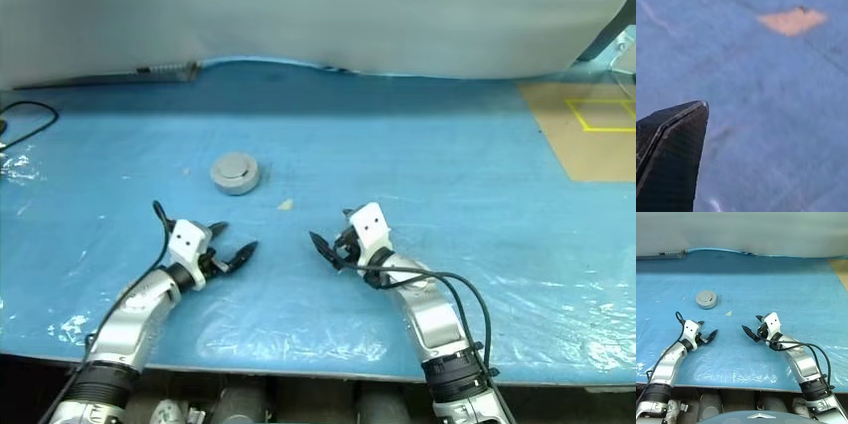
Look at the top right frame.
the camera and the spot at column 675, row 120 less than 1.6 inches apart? no
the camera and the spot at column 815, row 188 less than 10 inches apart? yes
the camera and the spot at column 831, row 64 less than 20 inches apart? yes
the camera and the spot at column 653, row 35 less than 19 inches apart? yes
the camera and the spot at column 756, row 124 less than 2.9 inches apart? no
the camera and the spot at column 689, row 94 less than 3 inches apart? no
